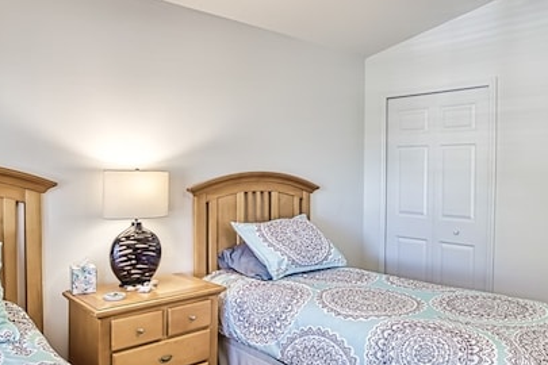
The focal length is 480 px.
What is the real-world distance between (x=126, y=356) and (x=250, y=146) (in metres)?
1.66

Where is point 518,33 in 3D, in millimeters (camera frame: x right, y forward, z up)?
(1738, 3398, 1062)

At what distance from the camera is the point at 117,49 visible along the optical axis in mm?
2705

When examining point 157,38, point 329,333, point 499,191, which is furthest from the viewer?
point 499,191

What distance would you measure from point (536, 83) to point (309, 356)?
8.18 ft

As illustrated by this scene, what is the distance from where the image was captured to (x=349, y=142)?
13.6ft

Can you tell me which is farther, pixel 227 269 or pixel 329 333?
pixel 227 269

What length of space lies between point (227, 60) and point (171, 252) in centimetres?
134

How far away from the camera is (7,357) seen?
1718 mm

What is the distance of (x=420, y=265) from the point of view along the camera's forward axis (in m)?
4.00

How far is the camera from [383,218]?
166 inches

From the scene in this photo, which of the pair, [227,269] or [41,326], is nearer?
[41,326]

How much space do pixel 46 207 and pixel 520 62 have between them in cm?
323

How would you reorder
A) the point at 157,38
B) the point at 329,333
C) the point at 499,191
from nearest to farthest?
the point at 329,333 → the point at 157,38 → the point at 499,191

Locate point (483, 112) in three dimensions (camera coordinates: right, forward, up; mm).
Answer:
(1574, 3598, 524)

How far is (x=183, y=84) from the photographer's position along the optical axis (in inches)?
119

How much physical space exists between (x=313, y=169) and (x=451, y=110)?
1182 mm

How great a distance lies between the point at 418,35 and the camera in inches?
154

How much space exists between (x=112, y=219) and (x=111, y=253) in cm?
19

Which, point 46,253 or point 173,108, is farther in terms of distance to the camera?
point 173,108

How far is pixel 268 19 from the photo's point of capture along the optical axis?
3.31 m

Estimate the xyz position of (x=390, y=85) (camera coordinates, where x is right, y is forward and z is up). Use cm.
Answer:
(100, 412, 84)

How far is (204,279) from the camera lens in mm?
2999
